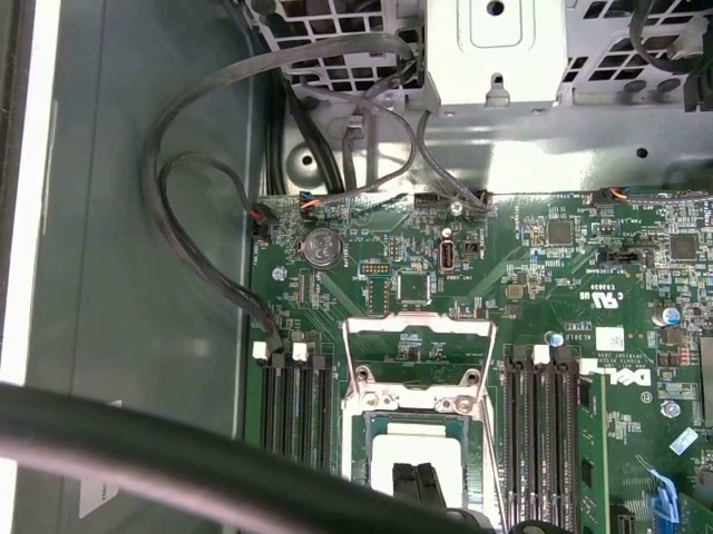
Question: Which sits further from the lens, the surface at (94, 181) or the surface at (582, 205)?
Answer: the surface at (582, 205)

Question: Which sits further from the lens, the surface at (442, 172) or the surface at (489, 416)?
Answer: the surface at (489, 416)

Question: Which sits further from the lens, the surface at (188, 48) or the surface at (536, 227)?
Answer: the surface at (536, 227)

